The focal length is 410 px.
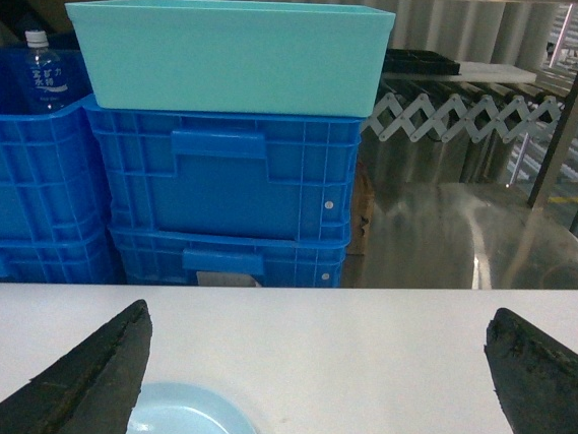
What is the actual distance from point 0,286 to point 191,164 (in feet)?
0.931

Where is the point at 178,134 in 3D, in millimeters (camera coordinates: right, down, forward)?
(-120, -89, 441)

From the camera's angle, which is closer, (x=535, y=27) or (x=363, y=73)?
(x=363, y=73)

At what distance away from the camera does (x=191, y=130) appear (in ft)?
1.455

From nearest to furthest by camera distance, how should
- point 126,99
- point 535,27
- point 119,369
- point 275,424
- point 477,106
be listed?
1. point 119,369
2. point 275,424
3. point 126,99
4. point 477,106
5. point 535,27

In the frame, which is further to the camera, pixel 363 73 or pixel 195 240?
pixel 195 240

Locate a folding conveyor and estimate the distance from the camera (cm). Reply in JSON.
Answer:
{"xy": [448, 114], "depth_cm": 128.2}

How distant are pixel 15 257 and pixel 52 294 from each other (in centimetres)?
6.9

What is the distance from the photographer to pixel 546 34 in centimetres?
175.9

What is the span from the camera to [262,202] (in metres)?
0.494

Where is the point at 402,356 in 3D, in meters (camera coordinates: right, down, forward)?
(0.120, 0.148, 0.428)

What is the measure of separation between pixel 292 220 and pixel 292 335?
14.1cm

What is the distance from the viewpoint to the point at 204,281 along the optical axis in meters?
0.554

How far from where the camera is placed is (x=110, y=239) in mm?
547

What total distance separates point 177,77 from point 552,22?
1927 mm

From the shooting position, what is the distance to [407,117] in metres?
1.256

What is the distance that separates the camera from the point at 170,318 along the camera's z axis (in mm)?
457

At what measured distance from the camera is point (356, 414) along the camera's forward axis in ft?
1.197

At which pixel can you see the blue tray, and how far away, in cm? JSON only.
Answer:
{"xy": [188, 428], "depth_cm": 33.9}
